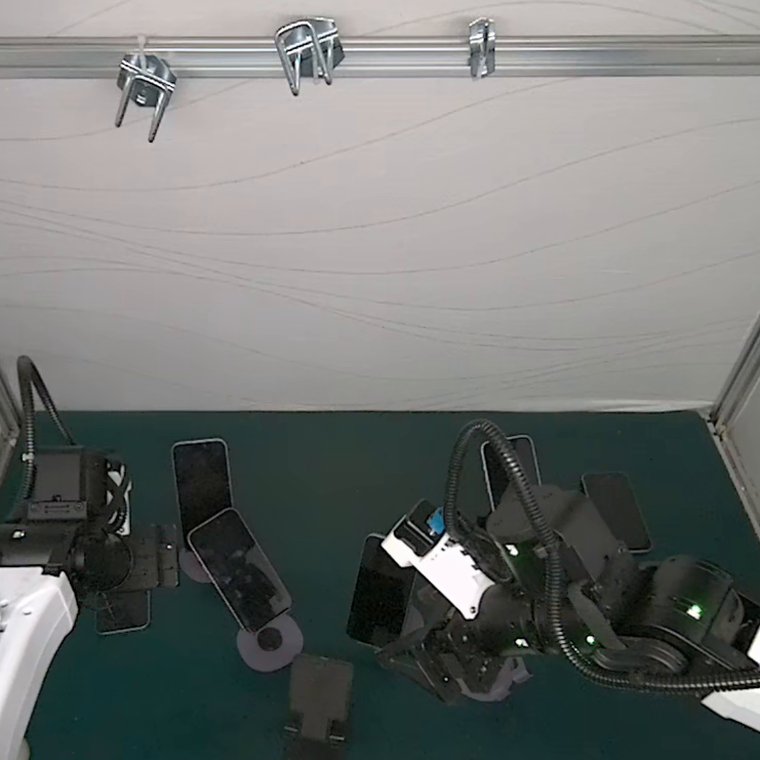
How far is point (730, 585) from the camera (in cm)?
47.6
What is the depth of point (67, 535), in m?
0.580
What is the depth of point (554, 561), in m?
0.482
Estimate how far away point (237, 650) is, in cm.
97.3
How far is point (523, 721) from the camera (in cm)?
91.3
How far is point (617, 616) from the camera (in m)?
0.491
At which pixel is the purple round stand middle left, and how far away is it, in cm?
(277, 645), 97.5 cm
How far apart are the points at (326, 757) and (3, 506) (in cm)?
62.1
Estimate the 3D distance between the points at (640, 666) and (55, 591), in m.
0.401
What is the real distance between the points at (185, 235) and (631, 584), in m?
0.770
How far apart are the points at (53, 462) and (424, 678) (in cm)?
36.1
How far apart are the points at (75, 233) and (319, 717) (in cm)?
70.6
